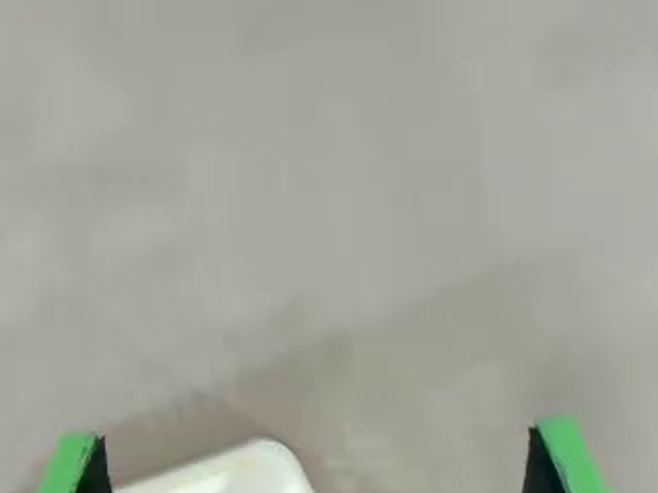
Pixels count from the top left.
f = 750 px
Length of the straight line joining the spot at pixel 56,215 and the spot at pixel 562,293 in cm? Round it.
23
Tell me if the spot at pixel 149,450 is beyond 17 centimeters from the camera.
Yes
dist the spot at pixel 174,159 to the spot at pixel 279,296 in cm? Round it.
8
What distance separates the spot at pixel 448,469 from the camera in cm? Round it.
34
Estimate depth: the spot at pixel 562,293. (in cm) Round it.
31
